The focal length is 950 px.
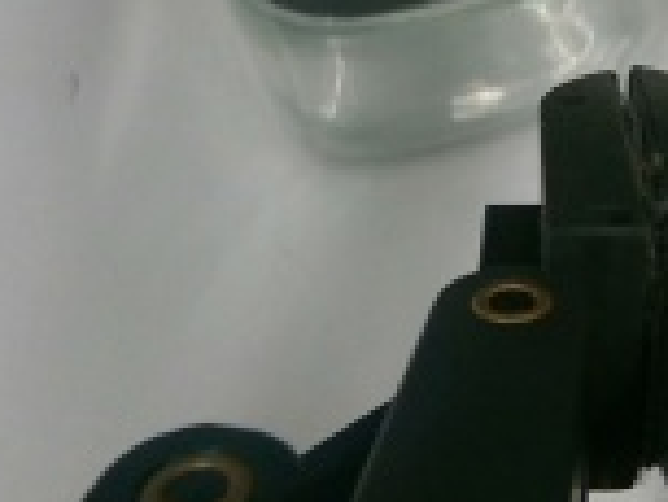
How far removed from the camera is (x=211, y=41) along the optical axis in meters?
0.179

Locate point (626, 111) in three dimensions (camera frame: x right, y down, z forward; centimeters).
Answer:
(3.3, -1.6, 10.3)

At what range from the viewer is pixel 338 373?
16.7 centimetres

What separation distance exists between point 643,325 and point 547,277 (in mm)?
10

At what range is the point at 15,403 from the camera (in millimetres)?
171

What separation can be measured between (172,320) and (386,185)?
42 millimetres

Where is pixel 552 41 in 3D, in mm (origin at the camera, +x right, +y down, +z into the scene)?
(41, -39, 173)

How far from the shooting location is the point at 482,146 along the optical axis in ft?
0.564

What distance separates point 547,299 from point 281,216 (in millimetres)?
101

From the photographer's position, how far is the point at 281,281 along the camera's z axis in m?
0.171

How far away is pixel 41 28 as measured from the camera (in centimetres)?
18.2

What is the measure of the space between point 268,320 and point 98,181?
38 mm

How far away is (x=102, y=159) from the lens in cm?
17.7

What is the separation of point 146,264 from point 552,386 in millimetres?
117

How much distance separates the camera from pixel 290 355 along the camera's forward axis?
168mm

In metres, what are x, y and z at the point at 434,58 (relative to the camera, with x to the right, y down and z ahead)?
(0.018, -0.035, 0.171)

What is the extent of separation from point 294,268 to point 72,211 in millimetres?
39

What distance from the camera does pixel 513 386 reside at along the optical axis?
0.067m
